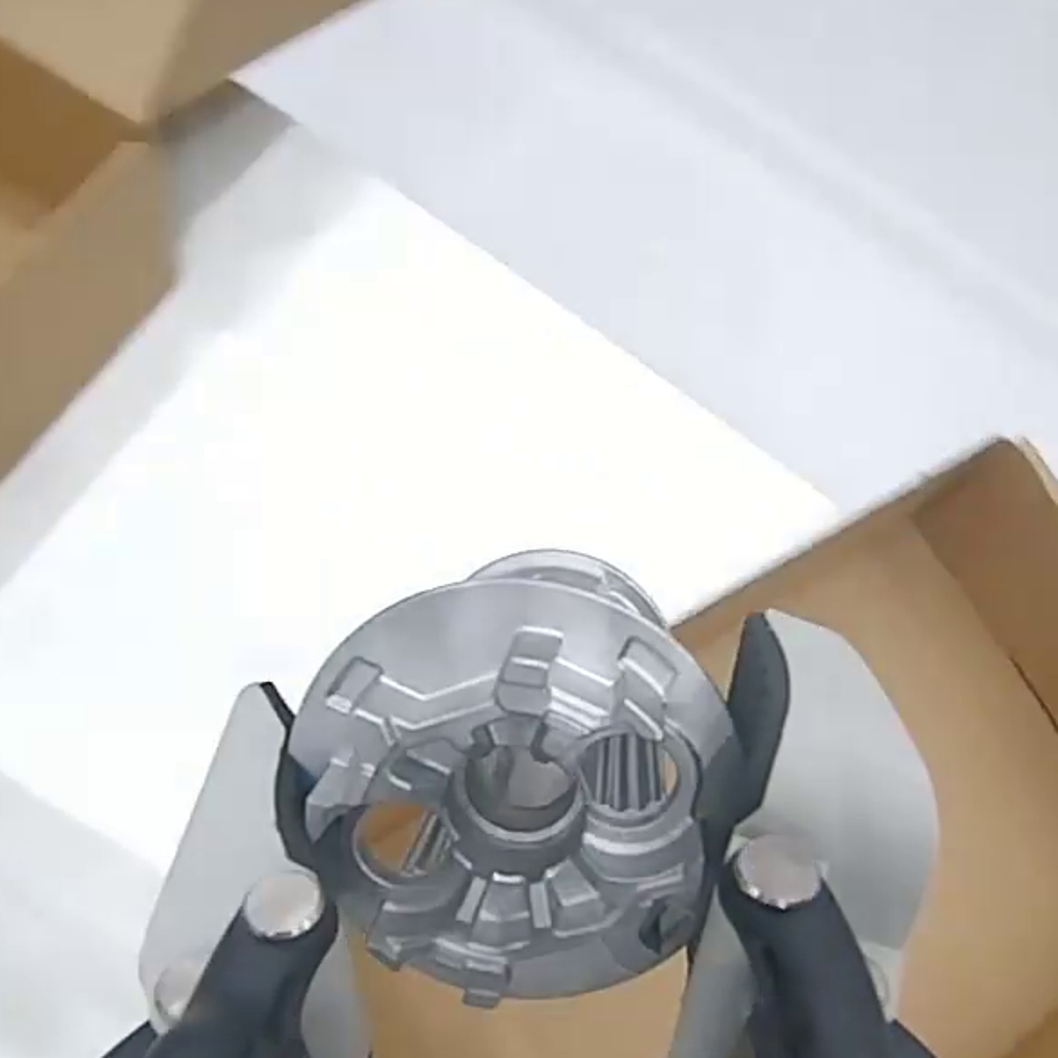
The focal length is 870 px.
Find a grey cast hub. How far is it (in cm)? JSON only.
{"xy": [512, 747], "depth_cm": 10.6}
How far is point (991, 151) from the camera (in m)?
1.101
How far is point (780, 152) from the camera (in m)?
1.044
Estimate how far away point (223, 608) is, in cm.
31.3
